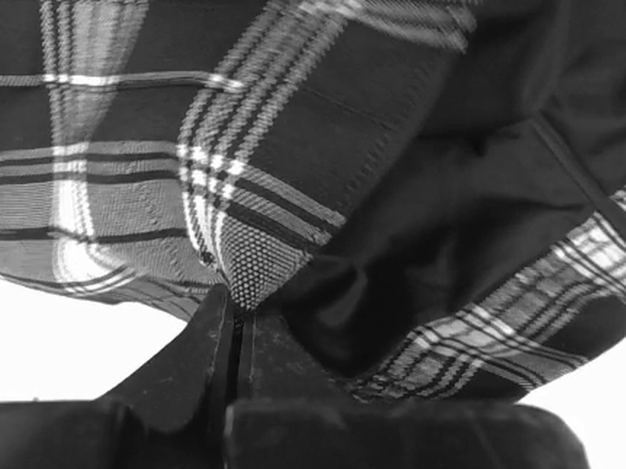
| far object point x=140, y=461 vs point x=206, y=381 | point x=206, y=381 |
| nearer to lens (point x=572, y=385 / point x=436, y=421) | point x=436, y=421 |
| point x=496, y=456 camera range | 33 millimetres |
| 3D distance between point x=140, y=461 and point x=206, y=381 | 40 millimetres |
